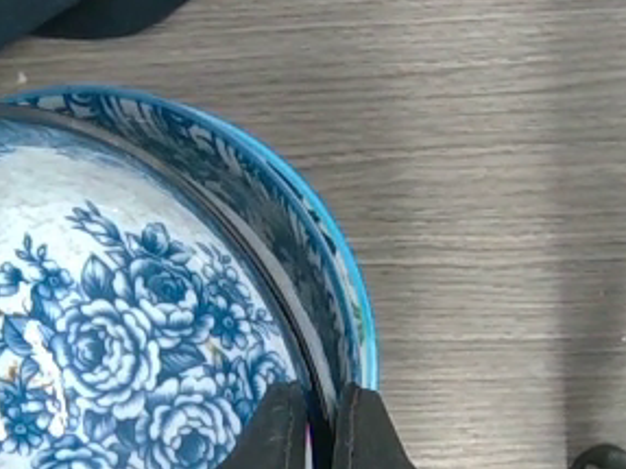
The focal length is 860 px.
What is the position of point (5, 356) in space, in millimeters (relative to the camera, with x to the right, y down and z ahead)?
(-62, 25, 172)

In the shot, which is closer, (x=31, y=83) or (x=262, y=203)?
(x=262, y=203)

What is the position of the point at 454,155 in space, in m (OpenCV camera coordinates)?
(0.043, -0.023, 0.260)

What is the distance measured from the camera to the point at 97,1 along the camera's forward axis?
0.843 ft

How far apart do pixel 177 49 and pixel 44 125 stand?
128 mm

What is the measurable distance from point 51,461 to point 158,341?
0.113 feet

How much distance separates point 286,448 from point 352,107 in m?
0.169

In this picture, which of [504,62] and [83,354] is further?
[504,62]

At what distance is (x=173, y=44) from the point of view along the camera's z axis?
26.8cm

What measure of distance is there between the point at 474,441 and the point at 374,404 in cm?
13.6

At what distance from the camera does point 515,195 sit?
0.259m

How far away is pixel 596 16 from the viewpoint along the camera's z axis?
0.260m

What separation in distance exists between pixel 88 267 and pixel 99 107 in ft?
0.099

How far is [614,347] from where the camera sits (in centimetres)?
25.4

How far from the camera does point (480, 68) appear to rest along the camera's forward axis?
26.2 cm

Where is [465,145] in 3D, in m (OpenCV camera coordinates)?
(0.046, -0.027, 0.260)

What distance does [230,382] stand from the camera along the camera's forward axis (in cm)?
15.9

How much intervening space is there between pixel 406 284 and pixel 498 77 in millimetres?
68

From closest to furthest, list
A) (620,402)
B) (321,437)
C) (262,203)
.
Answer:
1. (321,437)
2. (262,203)
3. (620,402)

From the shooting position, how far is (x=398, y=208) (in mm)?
261

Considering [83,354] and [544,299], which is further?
[544,299]

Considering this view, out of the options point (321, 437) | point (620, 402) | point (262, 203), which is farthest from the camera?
point (620, 402)

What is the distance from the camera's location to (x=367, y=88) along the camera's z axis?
0.263 m
